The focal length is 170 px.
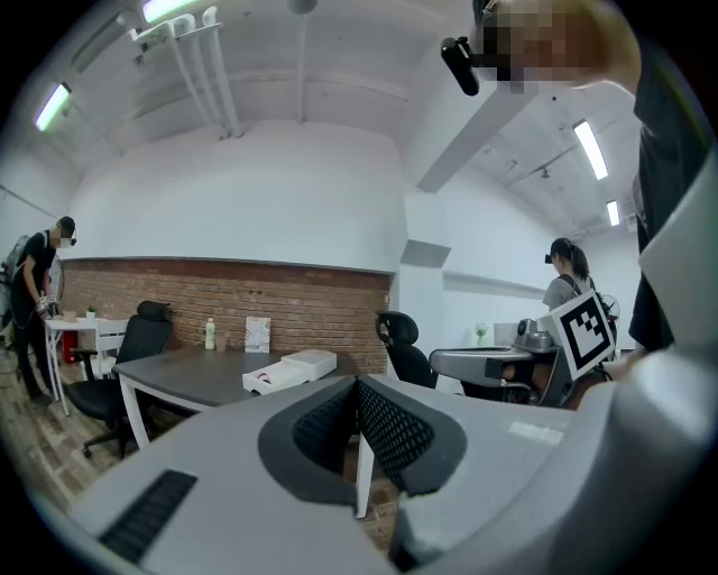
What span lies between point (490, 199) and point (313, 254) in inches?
96.04

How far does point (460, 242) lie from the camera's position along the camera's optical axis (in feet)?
5.136

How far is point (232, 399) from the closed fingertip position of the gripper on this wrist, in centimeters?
66.9

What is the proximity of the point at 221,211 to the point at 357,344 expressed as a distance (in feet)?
5.206

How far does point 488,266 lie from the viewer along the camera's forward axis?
1.612 m

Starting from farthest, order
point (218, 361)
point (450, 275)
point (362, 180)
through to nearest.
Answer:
point (450, 275)
point (362, 180)
point (218, 361)

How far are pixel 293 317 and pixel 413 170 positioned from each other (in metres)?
1.636

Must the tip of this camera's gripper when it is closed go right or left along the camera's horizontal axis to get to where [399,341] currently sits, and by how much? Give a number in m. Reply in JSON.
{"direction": "right", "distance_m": 0.174}

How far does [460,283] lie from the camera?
1.612 meters

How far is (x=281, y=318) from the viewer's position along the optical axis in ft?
4.109

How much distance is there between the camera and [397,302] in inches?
51.43

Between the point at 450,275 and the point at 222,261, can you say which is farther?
the point at 450,275

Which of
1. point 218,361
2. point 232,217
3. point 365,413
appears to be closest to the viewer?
point 365,413

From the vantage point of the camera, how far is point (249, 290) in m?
1.224

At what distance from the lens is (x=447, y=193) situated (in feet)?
5.373

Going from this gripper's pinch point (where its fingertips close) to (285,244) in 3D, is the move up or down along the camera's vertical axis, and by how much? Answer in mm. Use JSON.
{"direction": "up", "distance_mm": 386}

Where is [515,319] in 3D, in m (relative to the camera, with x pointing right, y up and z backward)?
(2.077, -0.414, -1.773)

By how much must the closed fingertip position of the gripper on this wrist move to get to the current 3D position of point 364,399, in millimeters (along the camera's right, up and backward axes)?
(-5, -15, 16)

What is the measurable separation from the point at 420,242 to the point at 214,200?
1.745m

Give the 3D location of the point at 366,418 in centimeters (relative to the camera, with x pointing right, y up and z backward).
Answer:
(0.4, -7.9, -8.8)

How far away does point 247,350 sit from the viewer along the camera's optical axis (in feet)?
3.479

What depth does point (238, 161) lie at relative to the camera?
1183mm

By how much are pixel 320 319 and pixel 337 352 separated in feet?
0.971

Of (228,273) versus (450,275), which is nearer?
(228,273)

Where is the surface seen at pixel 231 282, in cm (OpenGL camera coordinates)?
(-104.5, 4.9, -119.7)

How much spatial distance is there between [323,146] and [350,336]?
6.037 ft

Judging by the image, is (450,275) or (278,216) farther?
(450,275)
